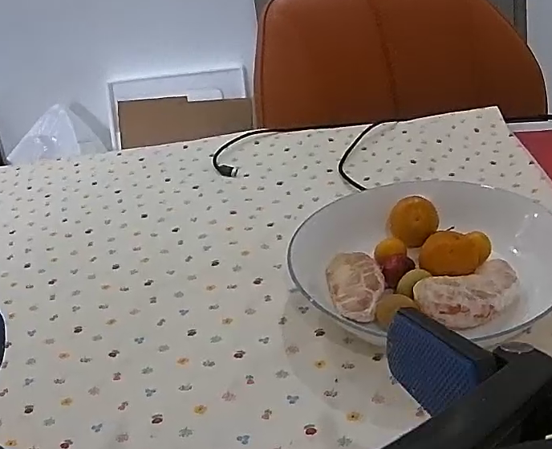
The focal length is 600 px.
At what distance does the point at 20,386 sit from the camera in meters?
0.370

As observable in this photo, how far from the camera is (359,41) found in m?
0.858

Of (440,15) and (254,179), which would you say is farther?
(440,15)

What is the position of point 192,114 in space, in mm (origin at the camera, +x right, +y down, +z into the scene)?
(-267, -353, 1894)

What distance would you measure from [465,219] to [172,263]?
0.804ft

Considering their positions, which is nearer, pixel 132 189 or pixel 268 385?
pixel 268 385

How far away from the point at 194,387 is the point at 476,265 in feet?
0.684

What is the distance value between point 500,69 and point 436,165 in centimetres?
35.4

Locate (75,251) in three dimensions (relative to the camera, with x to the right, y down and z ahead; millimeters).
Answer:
(-183, 27, 531)

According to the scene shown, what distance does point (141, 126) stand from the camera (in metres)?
1.926

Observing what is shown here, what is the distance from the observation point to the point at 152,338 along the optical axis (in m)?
0.413

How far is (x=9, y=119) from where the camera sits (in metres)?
1.991

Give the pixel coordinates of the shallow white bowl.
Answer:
[537, 231]

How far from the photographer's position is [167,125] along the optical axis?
6.283 feet

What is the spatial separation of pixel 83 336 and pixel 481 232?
1.001 ft

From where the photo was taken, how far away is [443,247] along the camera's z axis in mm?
407

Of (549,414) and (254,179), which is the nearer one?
(549,414)

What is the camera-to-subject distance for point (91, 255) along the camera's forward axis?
524mm
